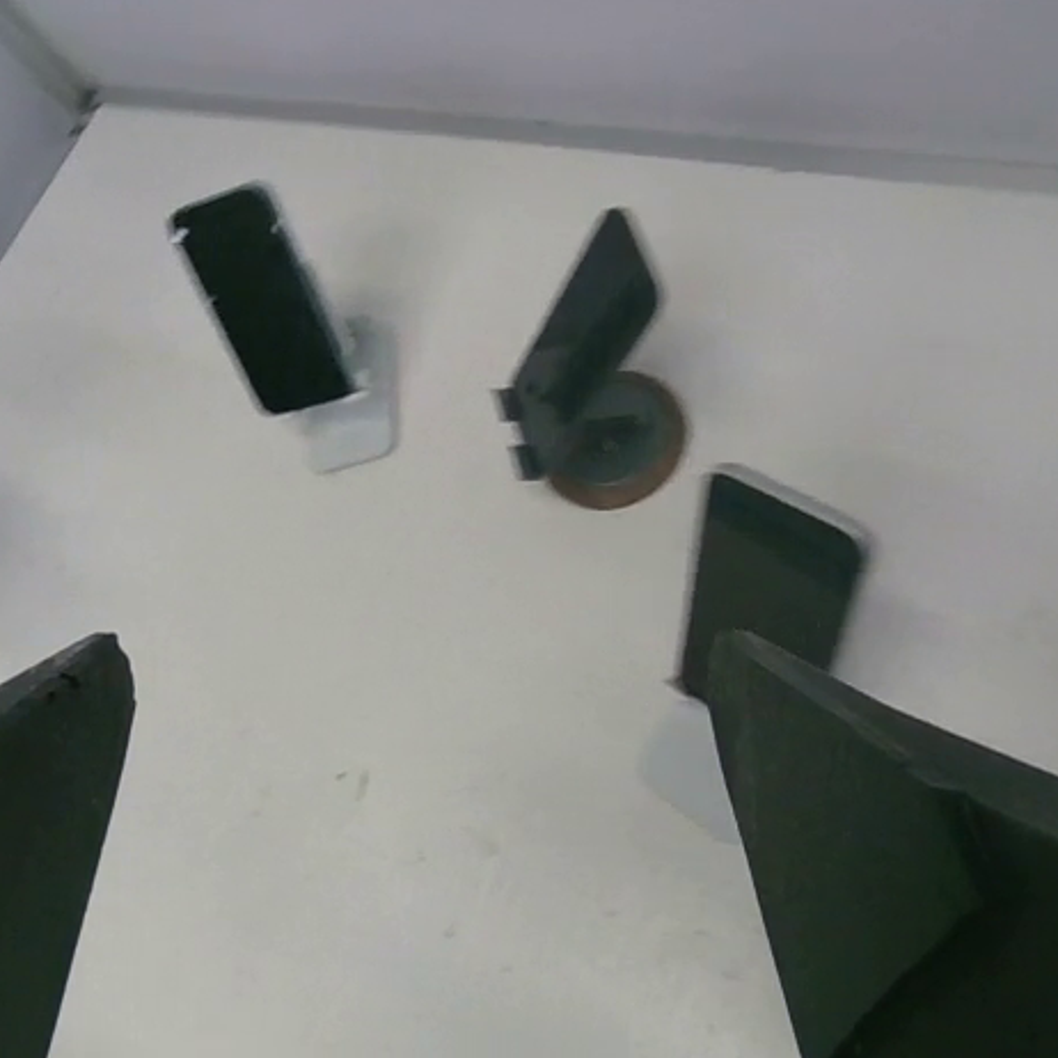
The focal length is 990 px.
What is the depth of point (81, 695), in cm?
12.3
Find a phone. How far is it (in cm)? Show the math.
Position in the image: (227, 230)
Edge pixels: (212, 198), (314, 406)
Span in pixels = sqrt((314 - 212)**2 + (406 - 198)**2) = 232 px
Physical span ~ 14.2 cm
Distance = focal length * physical span / span in pixels = 990 * 14.2 / 232 = 60.6 cm
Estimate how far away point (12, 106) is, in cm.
100.1
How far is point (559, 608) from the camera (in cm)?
57.8
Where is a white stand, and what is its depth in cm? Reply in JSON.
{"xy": [349, 431], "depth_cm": 68.4}
